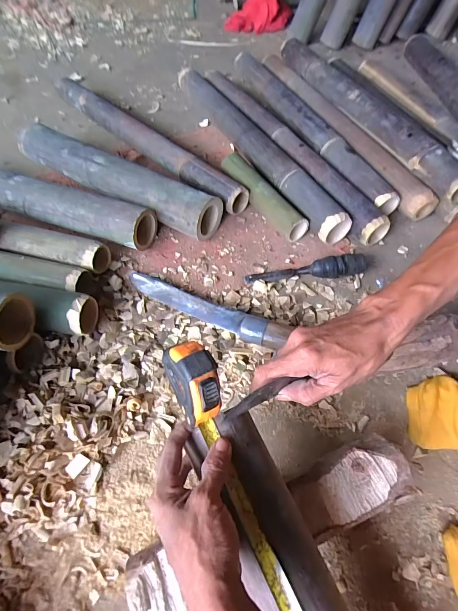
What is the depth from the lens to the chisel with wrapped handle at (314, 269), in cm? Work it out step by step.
Opposite edges: (244, 278), (370, 262)
Physical size across the view ≈ 21.6 cm
Apparent size = √((370 − 244)² + (278 − 262)²) = 127 px
Focal length ≈ 330 px
Depth = focal length × physical size ÷ apparent size = 330 × 21.6 ÷ 127 = 56.1 cm
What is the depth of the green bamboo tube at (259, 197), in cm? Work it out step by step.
Opposite edges: (224, 158), (303, 236)
Physical size across the view ≈ 21.9 cm
Apparent size = √((303 − 224)² + (236 − 158)²) = 111 px
Depth = focal length × physical size ÷ apparent size = 330 × 21.9 ÷ 111 = 65.1 cm
